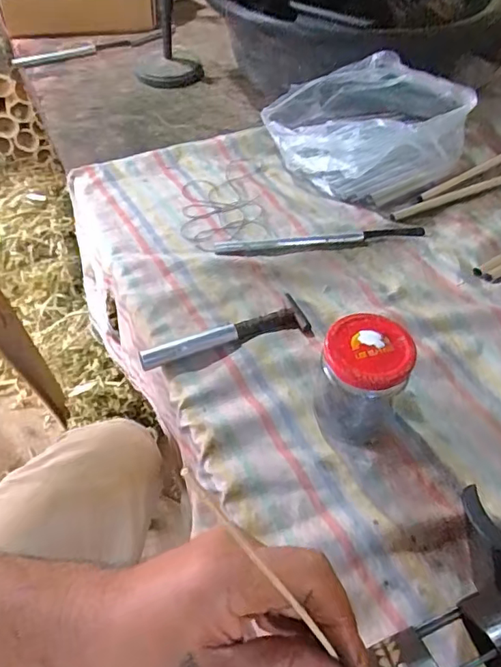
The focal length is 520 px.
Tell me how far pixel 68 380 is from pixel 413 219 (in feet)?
2.388

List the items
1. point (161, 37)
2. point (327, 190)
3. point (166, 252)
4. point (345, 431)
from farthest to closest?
point (161, 37)
point (327, 190)
point (166, 252)
point (345, 431)

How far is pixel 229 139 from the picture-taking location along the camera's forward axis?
27.54 inches

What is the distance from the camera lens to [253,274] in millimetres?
553

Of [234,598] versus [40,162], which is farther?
[40,162]

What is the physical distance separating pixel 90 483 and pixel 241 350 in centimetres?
18.6

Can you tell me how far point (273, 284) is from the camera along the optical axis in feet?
1.765

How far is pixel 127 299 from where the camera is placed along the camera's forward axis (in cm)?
53.6

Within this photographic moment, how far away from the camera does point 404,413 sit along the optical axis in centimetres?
45.1

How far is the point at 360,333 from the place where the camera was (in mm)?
381

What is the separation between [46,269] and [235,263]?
0.675 metres

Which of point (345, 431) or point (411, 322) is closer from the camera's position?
point (345, 431)

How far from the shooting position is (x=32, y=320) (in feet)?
3.483

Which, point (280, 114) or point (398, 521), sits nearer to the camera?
point (398, 521)

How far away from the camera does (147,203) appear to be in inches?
25.01

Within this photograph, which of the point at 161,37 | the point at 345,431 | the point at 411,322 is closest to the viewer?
the point at 345,431

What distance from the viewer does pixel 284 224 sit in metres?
0.608

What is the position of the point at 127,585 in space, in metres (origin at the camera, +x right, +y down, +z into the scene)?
(-0.057, 0.117, 0.241)

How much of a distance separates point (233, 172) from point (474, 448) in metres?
0.439

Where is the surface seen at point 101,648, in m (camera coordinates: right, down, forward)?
(-0.066, 0.138, 0.229)

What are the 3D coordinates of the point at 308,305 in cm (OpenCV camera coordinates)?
(5.8, -2.8, 52.0)

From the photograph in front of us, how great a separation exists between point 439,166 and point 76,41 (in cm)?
68.5

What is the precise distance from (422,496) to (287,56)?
2.033 feet
